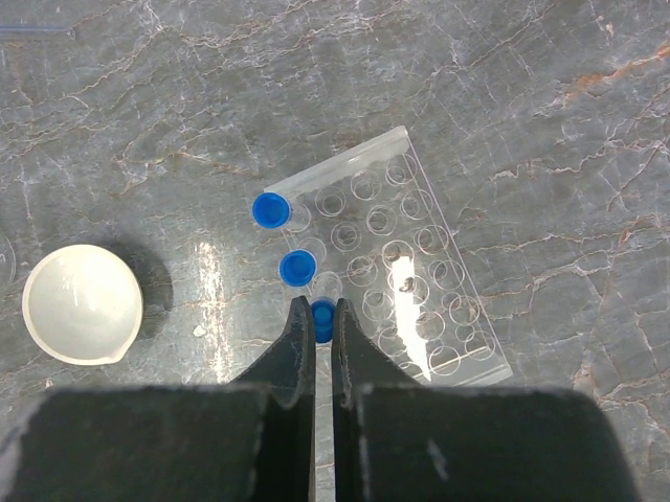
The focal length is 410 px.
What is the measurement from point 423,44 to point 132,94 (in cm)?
16.9

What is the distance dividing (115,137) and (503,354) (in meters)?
0.26

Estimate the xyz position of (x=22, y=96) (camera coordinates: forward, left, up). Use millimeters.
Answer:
(237, 182, 91)

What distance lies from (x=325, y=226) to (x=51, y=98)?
0.18 metres

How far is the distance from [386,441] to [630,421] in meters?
0.27

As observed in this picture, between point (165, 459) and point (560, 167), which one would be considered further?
point (560, 167)

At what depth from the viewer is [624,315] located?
22.9 centimetres

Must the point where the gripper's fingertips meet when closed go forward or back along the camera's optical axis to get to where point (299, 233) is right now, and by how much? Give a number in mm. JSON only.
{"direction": "forward", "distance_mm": 84}

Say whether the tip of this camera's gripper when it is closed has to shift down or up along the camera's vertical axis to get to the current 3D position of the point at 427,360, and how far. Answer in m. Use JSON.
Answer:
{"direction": "down", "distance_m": 0.041}

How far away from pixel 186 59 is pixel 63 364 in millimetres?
194

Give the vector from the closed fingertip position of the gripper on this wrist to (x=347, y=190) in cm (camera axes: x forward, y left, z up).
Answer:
(8.2, -1.0, 5.5)

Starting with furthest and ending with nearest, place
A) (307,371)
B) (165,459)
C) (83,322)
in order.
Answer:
1. (83,322)
2. (307,371)
3. (165,459)

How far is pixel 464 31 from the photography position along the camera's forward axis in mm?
226

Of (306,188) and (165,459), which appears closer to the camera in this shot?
(165,459)

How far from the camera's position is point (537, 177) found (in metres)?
0.23

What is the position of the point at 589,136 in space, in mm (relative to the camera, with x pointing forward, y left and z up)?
(226, -143, 64)

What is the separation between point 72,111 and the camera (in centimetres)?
23.6

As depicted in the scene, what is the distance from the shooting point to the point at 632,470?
232 mm

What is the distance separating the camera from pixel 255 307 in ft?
0.78

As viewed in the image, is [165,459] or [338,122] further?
[338,122]

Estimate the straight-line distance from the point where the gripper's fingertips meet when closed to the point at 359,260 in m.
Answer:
0.09

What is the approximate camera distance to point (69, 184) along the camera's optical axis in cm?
23.8

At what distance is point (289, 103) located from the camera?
0.759ft

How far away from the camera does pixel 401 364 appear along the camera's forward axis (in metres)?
0.23

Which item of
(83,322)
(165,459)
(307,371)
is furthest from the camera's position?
(83,322)

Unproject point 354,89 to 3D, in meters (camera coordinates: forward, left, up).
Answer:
(0.230, -0.012, 0.092)

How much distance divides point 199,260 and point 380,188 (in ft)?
0.37
